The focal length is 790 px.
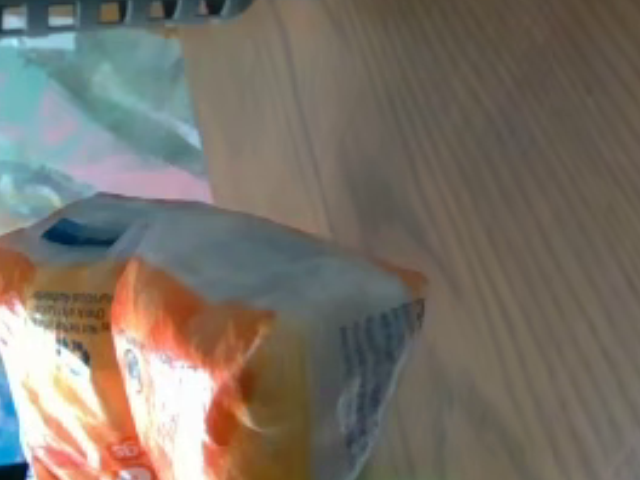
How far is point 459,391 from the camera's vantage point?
10.36 inches

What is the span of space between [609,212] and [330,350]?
0.142 meters

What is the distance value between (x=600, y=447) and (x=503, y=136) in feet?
0.299

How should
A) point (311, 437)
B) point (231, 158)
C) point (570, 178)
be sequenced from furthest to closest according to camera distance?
point (231, 158)
point (570, 178)
point (311, 437)

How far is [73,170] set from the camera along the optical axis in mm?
956

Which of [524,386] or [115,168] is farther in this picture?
[115,168]

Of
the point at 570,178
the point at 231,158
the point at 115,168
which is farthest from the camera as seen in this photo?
the point at 115,168

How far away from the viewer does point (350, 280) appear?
79mm

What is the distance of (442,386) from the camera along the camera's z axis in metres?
0.274

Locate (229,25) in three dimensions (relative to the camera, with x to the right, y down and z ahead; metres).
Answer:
(-0.069, -0.158, 0.585)

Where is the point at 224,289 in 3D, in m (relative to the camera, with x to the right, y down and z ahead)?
(-0.009, 0.005, 0.074)

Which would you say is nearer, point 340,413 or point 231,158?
point 340,413

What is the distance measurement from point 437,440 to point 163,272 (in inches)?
8.52

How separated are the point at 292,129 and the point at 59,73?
0.543 meters

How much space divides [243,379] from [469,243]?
0.198m

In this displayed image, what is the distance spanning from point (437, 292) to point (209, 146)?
0.410 metres

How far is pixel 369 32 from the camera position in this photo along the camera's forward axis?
1.088 feet

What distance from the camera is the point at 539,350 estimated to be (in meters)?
0.221

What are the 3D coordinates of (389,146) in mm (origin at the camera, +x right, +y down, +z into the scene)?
(26, -36, 314)

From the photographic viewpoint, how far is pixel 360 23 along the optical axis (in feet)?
1.116

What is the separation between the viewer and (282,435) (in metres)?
0.066

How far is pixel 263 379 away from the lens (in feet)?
0.215

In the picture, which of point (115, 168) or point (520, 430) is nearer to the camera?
point (520, 430)
